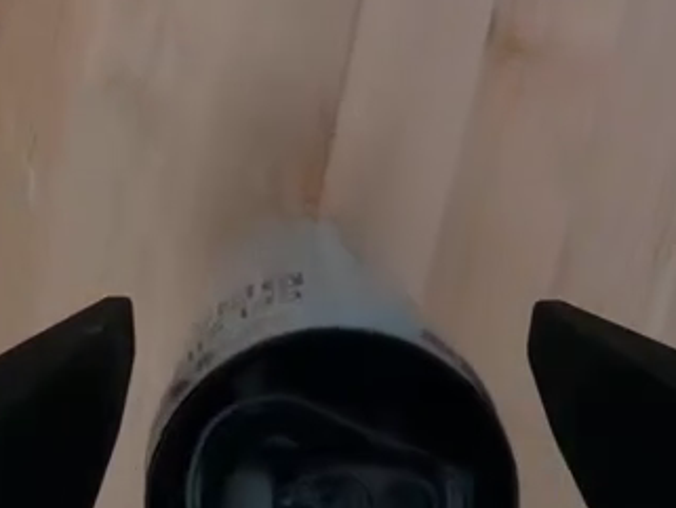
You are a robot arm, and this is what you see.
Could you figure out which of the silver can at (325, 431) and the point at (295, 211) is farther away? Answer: the point at (295, 211)
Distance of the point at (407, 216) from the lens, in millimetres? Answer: 254 mm
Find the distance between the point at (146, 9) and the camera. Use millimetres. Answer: 231 mm
